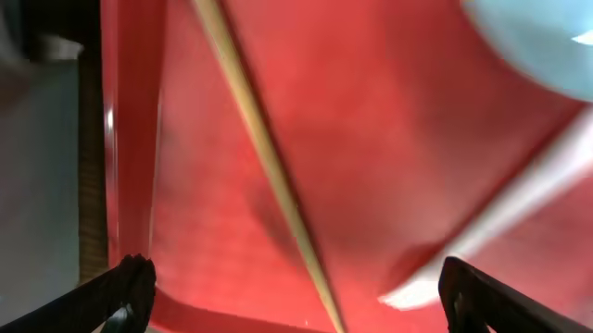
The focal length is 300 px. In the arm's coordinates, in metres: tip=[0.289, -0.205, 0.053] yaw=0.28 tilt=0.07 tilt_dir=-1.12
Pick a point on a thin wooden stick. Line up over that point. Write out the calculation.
Thin wooden stick: pixel (269, 166)
Going straight down, the gripper lands at: (294, 176)
Offset right in the image ≈ -0.012 m
Offset up in the image ≈ 0.006 m
Image right, in the arm's axes = (cos(yaw), sin(yaw)) = (cos(0.28), sin(0.28)) = (0.961, 0.276)
Image up, in the arm's axes = (-sin(yaw), cos(yaw)) = (-0.276, 0.961)
Move = offset right × image right + offset up × image up = -0.012 × (0.961, 0.276) + 0.006 × (-0.276, 0.961) = (-0.013, 0.002) m
Goal = tip + move = (0.289, -0.205) + (-0.013, 0.002) = (0.276, -0.203) m
Length of the move = √((-0.013)² + 0.002²) = 0.013 m
Lined up to begin with (within 0.02 m)? 0.013 < 0.02, so yes
